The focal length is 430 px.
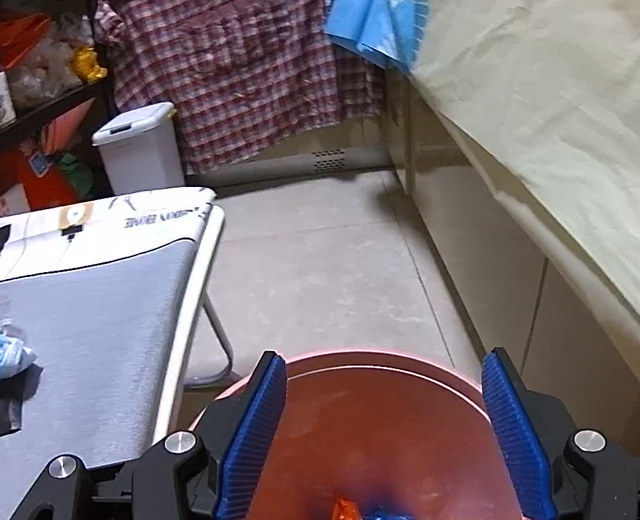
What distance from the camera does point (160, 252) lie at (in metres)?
0.433

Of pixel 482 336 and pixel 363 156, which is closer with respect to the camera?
pixel 482 336

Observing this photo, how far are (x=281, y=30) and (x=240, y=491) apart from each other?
119.2cm

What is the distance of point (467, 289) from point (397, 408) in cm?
30.1

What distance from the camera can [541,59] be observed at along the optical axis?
19.3 cm

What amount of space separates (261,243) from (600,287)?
956mm

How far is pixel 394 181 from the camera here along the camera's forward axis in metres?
1.253

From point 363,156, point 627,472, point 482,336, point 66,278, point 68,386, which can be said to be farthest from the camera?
point 363,156

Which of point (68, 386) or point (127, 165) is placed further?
point (127, 165)

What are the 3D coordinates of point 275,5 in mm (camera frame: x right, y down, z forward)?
(-145, -689, 1013)

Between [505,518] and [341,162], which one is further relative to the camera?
[341,162]

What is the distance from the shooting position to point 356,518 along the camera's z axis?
0.378m

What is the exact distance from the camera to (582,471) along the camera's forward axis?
6.2 centimetres

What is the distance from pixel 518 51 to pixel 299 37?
3.243 ft

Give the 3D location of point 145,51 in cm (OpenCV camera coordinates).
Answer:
(-52.6, -59.1, 105.4)

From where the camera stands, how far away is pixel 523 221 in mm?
226

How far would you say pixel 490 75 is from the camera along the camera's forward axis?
260 mm

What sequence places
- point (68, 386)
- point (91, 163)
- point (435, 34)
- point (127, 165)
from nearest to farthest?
point (68, 386) < point (435, 34) < point (127, 165) < point (91, 163)

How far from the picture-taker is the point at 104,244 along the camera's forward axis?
1.575 feet

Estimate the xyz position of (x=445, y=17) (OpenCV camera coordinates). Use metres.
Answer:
(0.107, -0.222, 0.331)

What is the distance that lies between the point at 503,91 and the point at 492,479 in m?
0.279

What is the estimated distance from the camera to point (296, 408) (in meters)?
0.352

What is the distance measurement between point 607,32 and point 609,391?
0.772ft
